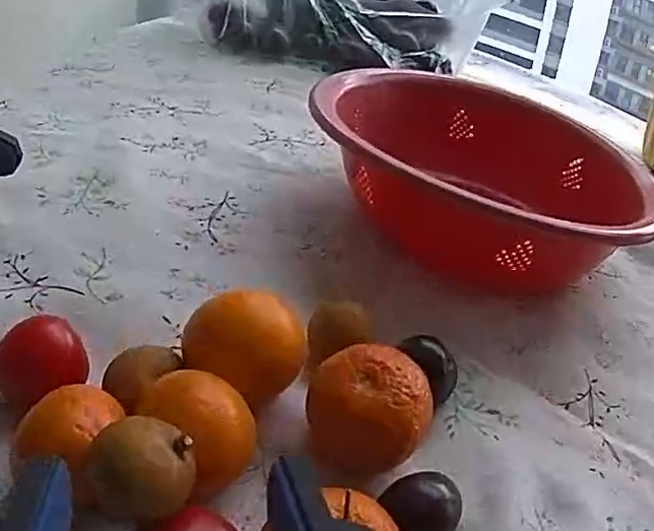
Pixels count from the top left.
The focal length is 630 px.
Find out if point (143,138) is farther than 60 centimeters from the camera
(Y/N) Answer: N.
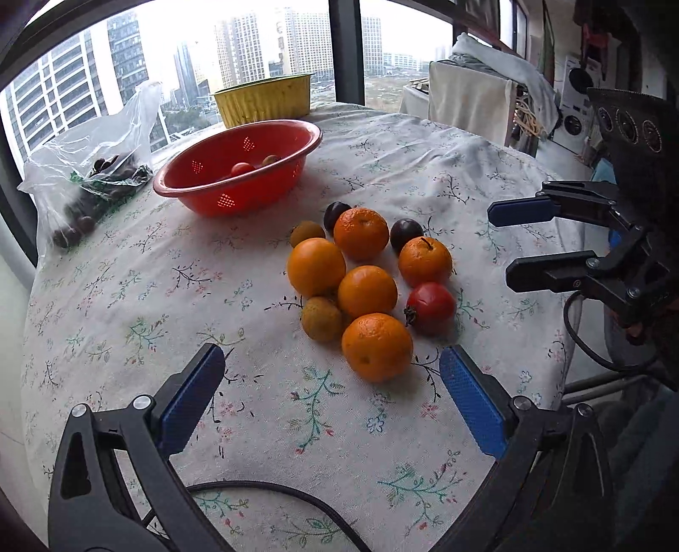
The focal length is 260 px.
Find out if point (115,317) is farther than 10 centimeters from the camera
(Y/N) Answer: Y.
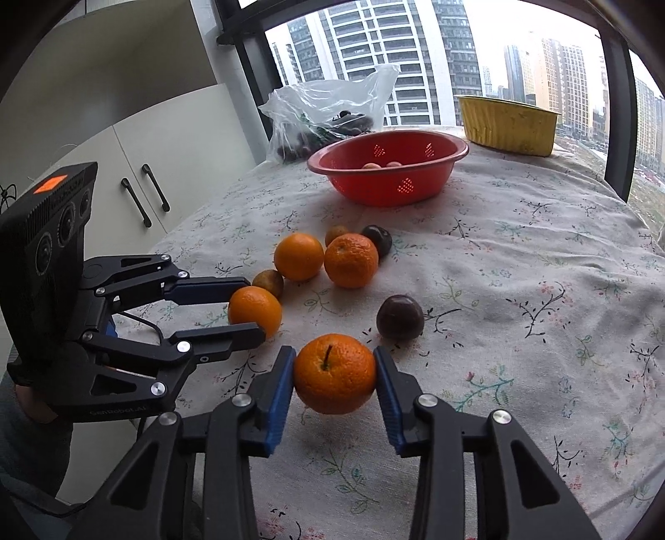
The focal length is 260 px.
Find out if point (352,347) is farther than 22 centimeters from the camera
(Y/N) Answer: N.
